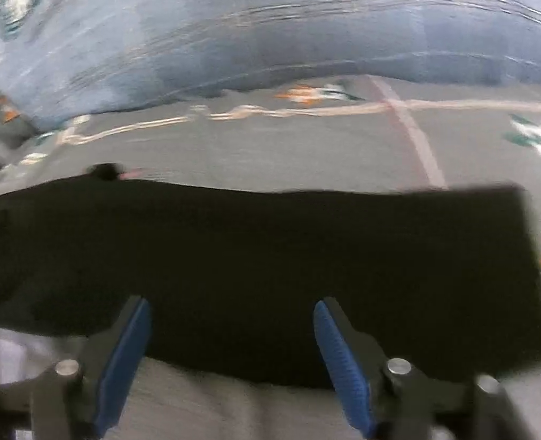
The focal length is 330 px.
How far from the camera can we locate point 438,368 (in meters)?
0.13

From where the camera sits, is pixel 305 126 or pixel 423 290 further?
pixel 305 126

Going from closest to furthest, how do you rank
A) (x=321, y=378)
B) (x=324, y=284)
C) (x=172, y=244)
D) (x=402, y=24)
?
(x=321, y=378), (x=324, y=284), (x=172, y=244), (x=402, y=24)

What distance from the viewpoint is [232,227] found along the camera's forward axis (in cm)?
19.2

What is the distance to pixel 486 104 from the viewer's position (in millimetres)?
288

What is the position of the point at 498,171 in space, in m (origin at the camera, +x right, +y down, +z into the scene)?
(0.180, -0.036, 0.212)

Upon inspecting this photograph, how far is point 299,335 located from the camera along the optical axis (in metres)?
0.15

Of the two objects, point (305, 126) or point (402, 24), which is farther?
point (402, 24)

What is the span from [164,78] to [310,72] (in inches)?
8.32

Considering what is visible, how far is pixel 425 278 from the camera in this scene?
0.16m

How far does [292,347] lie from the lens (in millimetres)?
149

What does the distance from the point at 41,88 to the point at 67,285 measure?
1.546 feet

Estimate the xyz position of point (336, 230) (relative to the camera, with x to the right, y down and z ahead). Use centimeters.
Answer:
(3.7, 0.6, 18.3)

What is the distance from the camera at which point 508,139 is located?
0.776 feet

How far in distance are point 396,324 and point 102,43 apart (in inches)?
20.42

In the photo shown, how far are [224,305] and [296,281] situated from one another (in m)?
0.04

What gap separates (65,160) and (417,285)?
404 mm

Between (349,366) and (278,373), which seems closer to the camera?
(349,366)

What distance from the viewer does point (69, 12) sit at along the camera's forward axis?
38.2 centimetres

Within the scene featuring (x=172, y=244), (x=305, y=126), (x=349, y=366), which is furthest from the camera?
(x=305, y=126)

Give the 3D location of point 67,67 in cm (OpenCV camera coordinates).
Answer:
(-32.8, -25.5, 42.5)

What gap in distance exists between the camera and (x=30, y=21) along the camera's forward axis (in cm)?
38.7

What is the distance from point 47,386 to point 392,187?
22.1cm
